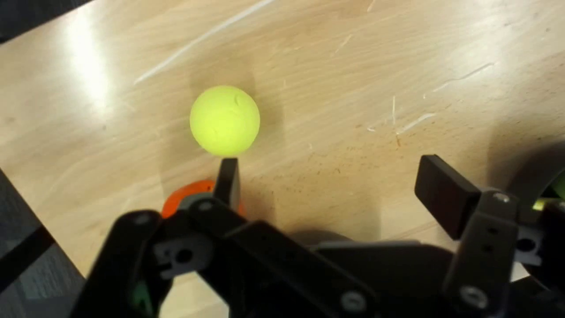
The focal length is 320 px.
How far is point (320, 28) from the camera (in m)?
0.29
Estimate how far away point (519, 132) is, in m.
0.32
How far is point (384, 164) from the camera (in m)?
0.33
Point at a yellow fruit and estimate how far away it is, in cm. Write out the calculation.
Pixel: (225, 120)
Endpoints: (196, 99), (253, 142)
Apparent size = sqrt((253 - 196)^2 + (142 - 99)^2) = 71 px
Real size: about 5.7 cm
Depth = focal length * real size / apparent size = 320 * 5.7 / 71 = 25.7 cm
